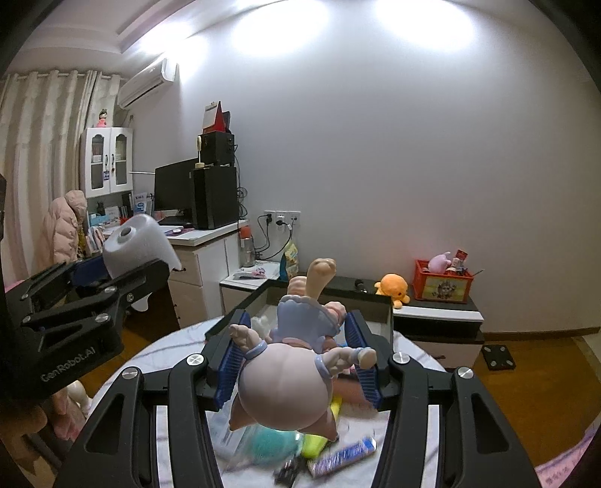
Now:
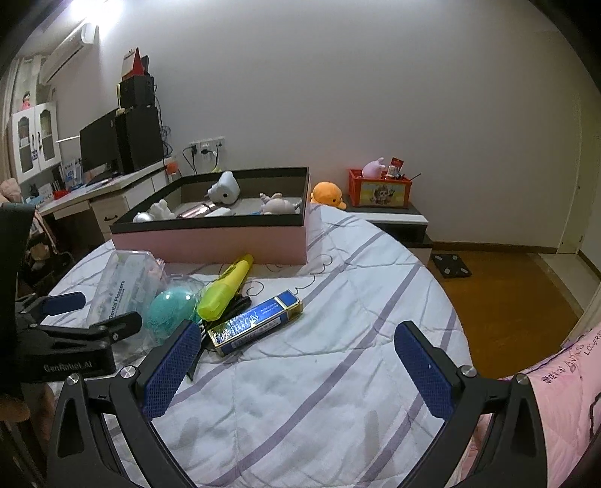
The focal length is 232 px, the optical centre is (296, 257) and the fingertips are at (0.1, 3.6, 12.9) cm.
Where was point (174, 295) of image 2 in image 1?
[281, 433]
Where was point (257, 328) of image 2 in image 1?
[345, 463]
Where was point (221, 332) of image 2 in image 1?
[317, 463]
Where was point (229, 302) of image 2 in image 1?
[325, 445]
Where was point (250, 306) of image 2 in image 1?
[339, 443]
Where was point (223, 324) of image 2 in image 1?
[320, 459]
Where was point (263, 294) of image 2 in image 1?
[349, 435]
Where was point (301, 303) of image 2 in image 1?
[376, 444]
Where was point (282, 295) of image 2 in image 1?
[363, 439]
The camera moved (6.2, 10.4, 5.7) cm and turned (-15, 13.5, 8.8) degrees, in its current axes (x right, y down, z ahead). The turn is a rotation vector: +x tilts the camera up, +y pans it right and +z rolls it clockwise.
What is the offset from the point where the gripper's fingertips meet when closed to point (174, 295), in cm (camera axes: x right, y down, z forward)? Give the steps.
In image 1: (281, 433)
Lens distortion: too large to triangulate
Depth ~ 17.2 cm
Right of the camera ~ -10.1 cm
Down from the camera ~ 3.2 cm
Offset = (right, down, depth) - fingertips = (-10.1, 3.2, 17.2) - (0.1, 3.6, 12.9) = (-10.2, -0.4, 4.3) cm
Between the fingers? no
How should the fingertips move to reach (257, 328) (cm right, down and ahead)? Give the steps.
In image 1: (345, 463)
Lens distortion: too large to triangulate
Depth ~ 16.8 cm
Right of the camera ~ -2.9 cm
Down from the camera ~ 5.4 cm
Offset = (right, down, depth) - fingertips = (-2.9, 5.4, 16.8) - (0.1, 3.6, 12.9) = (-3.0, 1.8, 3.9) cm
Between the fingers? no
